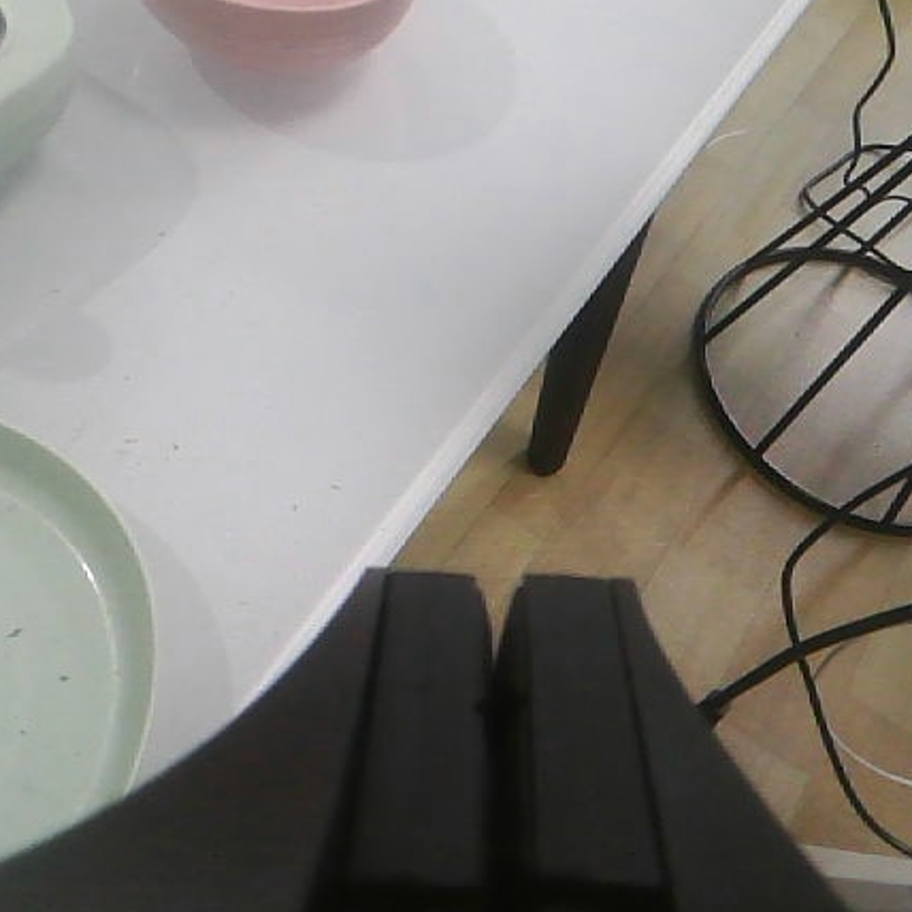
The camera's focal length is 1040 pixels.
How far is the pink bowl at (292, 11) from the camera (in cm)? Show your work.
True size ≈ 9.7 cm
Opposite edges: (150, 10), (405, 10)
Size in pixels = 405 − 150 = 255 px
Distance = focal length × true size ÷ size in pixels = 1040 × 9.7 ÷ 255 = 39.6 cm
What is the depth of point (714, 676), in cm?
119.3
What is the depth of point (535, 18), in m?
0.522
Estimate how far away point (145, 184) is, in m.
0.415
